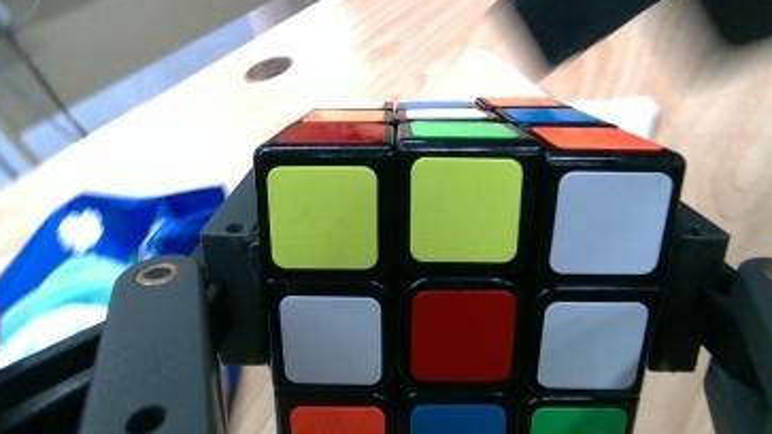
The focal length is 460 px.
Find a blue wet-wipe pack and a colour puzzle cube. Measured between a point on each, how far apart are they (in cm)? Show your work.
Blue wet-wipe pack: pixel (105, 232), depth ≈ 24.5 cm
Colour puzzle cube: pixel (464, 218), depth ≈ 6.6 cm
Difference in the image plane ≈ 16.5 cm
Depth difference = 24.5 - 6.6 = 17.9 cm
Distance = √(difference in the image plane² + depth difference²) = √(16.5² + 17.9²) = 24.3 cm
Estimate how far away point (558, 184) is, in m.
0.064
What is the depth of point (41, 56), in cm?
124.1
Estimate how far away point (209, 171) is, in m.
0.334
